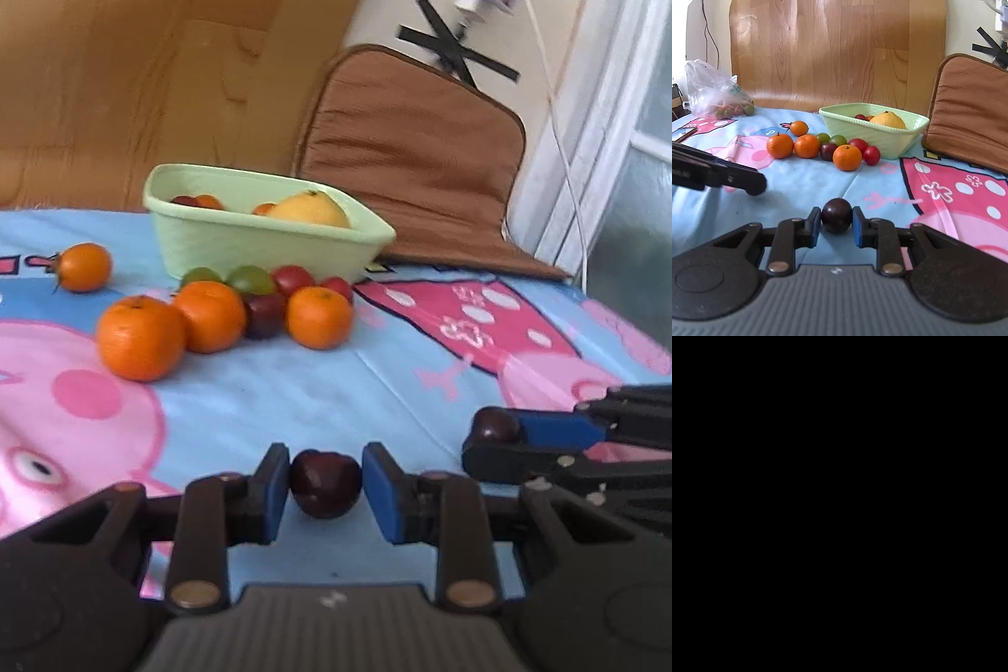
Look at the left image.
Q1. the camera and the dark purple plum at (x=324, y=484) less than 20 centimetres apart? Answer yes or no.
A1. Yes

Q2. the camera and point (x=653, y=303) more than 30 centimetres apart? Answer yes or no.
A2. Yes

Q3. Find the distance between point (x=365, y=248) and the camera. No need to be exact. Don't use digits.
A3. Thirty-two centimetres

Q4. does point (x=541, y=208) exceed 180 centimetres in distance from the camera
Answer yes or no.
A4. No

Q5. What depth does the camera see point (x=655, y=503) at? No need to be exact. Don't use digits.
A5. Twelve centimetres

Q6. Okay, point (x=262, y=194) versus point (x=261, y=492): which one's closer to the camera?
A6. Point (x=261, y=492)

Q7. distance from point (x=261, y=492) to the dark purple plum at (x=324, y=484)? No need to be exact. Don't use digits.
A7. Four centimetres

